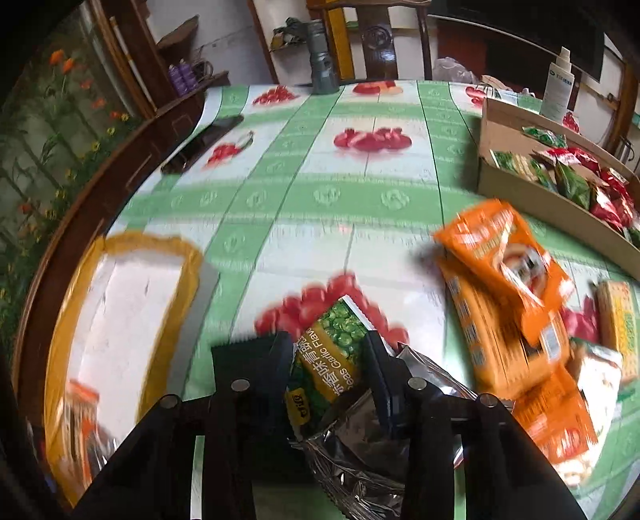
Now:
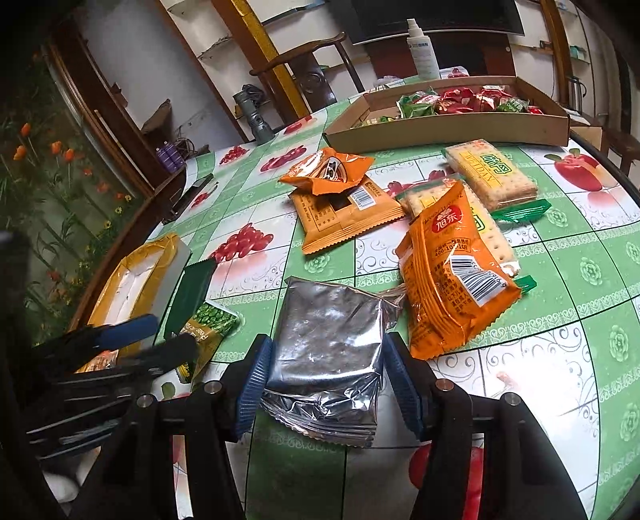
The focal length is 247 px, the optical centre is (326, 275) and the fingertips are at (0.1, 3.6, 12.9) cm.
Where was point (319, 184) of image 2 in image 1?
[531, 315]
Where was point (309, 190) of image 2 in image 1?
[496, 297]
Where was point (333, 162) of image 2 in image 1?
[534, 261]
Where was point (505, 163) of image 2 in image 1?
[634, 334]
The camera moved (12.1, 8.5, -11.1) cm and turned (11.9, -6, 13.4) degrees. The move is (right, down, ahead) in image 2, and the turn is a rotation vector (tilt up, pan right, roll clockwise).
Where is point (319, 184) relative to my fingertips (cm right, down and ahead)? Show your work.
In image 1: (531, 315)
Lens distortion: too large to triangulate
Depth ≈ 18.9 cm
Right of the camera ≈ -0.6 cm
Down from the camera ≈ -7.3 cm
Offset = (right, down, depth) − fingertips = (-0.6, -7.3, 18.9) − (0.1, 3.6, 12.9) = (-0.7, -10.9, 6.0) cm
Is that point where the fingertips would close? no
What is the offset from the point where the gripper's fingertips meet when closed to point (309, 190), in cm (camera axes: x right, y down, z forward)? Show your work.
In image 1: (496, 297)
Lens distortion: too large to triangulate
Depth ≈ 21.2 cm
Right of the camera ≈ -1.5 cm
Down from the camera ≈ -7.6 cm
Offset = (right, down, depth) − fingertips = (-1.5, -7.6, 21.2) − (0.1, 3.6, 12.9) = (-1.6, -11.2, 8.3) cm
Is that point where the fingertips would close? no
